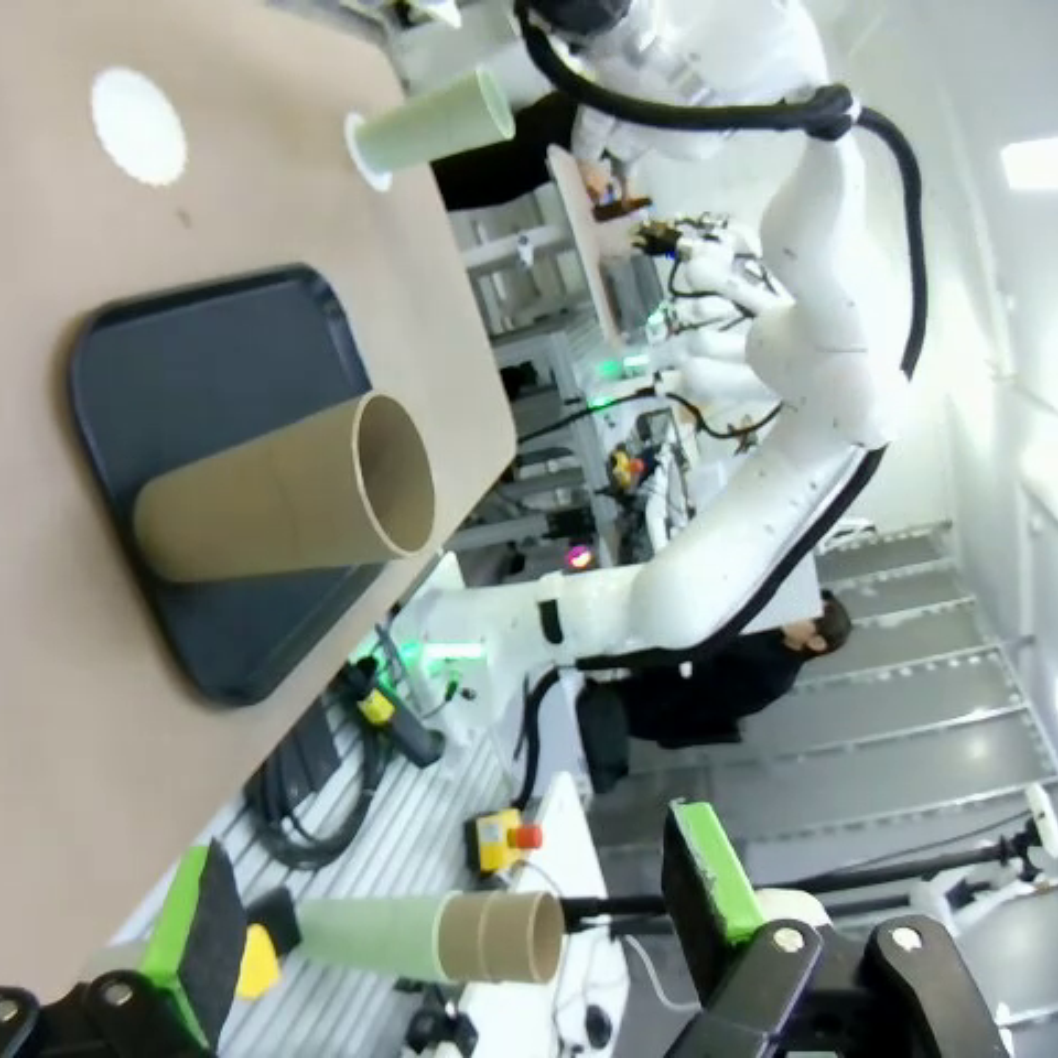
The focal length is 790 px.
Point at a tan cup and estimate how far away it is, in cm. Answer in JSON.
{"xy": [329, 490], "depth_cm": 35.8}
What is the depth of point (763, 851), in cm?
323.1
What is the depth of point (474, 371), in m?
0.976
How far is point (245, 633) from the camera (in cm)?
49.9
